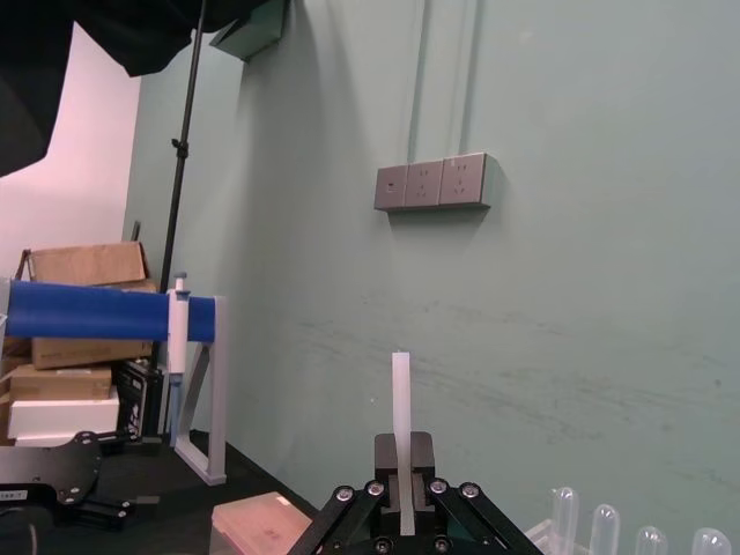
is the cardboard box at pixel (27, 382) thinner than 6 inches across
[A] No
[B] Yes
B
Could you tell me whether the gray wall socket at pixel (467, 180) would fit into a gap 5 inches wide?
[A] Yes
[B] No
A
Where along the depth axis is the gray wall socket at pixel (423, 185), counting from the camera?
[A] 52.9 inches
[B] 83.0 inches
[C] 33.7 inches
C
